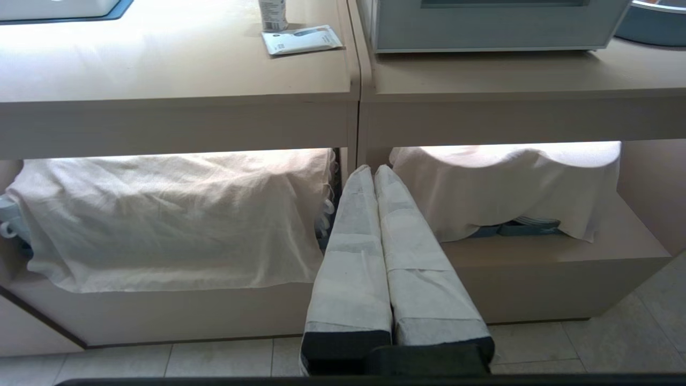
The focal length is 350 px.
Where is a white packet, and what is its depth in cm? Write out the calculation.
Position in the image: (308, 39)
Endpoints: (266, 44), (336, 36)
Size in the image = sqrt((336 - 266)^2 + (44 - 36)^2) = 70 px
True size: about 12.0 cm
Depth = focal length * true size / size in the image = 350 * 12.0 / 70 = 60.0 cm
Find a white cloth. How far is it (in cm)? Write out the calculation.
Position in the image: (191, 221)
Endpoints: (28, 228), (316, 217)
Size in the image = sqrt((316 - 28)^2 + (228 - 217)^2) = 288 px
True size: about 65.5 cm
Depth = focal length * true size / size in the image = 350 * 65.5 / 288 = 79.6 cm
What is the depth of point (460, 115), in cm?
52.0
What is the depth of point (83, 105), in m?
0.472
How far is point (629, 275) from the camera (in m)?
0.953
